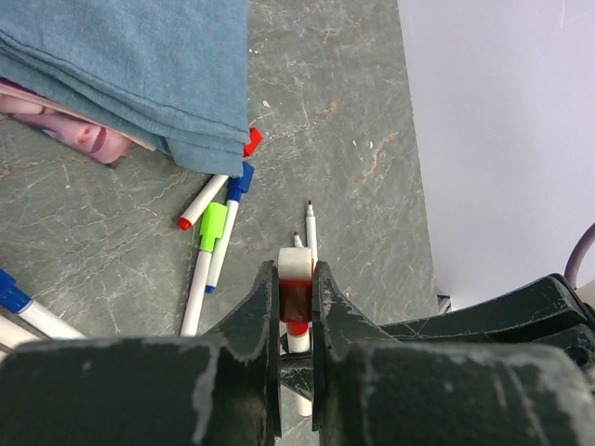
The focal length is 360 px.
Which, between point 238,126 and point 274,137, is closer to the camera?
point 238,126

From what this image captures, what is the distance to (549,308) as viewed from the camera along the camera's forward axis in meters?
0.142

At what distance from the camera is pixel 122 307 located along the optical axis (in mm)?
213

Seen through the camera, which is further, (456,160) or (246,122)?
(456,160)

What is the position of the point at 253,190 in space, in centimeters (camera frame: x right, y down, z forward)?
(-4.2, -2.7, 30.6)

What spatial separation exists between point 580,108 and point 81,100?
641mm

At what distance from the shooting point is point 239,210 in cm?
29.2

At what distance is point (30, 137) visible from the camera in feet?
0.594

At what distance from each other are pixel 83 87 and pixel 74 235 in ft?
0.255

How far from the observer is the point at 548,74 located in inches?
21.48

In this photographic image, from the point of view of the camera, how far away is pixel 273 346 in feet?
0.253

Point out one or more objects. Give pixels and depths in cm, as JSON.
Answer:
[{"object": "red cap", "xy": [296, 299], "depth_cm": 12.4}, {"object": "green-capped pen", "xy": [214, 227], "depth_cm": 25.6}, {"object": "blue-capped pen", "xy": [239, 181], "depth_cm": 27.7}, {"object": "bare-tipped pen", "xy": [310, 232], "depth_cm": 35.9}]

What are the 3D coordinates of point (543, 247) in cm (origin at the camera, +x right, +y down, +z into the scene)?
(40.4, 4.2, 60.5)

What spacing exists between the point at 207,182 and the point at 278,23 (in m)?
0.186

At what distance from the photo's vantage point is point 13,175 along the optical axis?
0.175 metres

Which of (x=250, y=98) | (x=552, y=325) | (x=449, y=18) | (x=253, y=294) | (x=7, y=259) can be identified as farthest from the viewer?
(x=449, y=18)

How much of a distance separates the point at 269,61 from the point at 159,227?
190 mm

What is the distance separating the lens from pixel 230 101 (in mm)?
249
